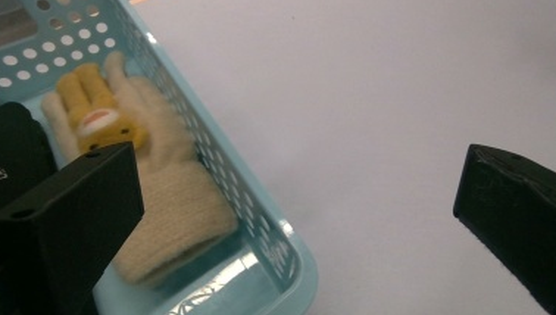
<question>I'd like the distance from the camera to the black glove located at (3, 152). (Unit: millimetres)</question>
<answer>218 millimetres.</answer>
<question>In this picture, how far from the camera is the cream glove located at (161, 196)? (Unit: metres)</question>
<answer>0.186 metres.</answer>
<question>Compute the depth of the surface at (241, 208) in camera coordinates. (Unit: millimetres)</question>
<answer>187 millimetres.</answer>
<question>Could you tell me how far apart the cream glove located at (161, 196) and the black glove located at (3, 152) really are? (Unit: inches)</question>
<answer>5.0 inches.</answer>
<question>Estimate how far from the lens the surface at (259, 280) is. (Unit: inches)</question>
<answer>7.9 inches.</answer>
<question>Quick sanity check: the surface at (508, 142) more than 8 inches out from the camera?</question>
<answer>Yes.</answer>
